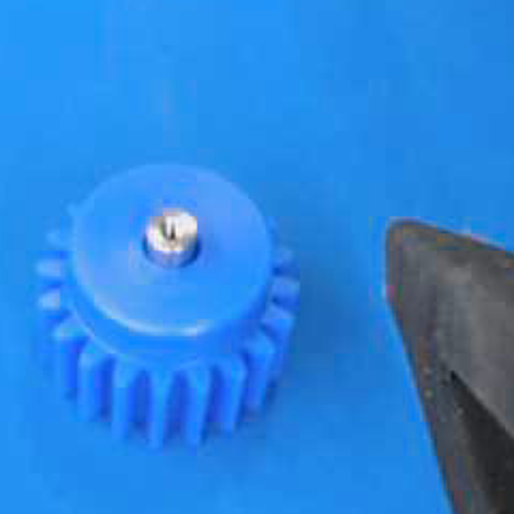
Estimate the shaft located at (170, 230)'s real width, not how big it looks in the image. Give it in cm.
1.3cm, roughly.
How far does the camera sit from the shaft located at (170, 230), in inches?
Estimated at 13.0in.
